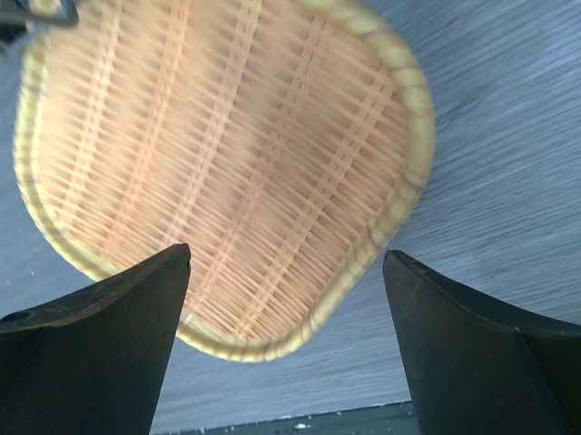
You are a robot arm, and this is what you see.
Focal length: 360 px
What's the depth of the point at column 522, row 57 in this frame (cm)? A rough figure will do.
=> It's 14 cm away.
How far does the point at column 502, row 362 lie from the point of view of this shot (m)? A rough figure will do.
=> Roughly 0.07 m from the viewpoint.
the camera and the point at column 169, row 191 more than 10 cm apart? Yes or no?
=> yes
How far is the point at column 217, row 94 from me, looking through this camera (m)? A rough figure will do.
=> The depth is 0.18 m.
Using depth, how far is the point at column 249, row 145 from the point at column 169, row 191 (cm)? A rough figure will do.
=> Roughly 6 cm.
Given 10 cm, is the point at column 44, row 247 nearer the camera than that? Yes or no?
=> no
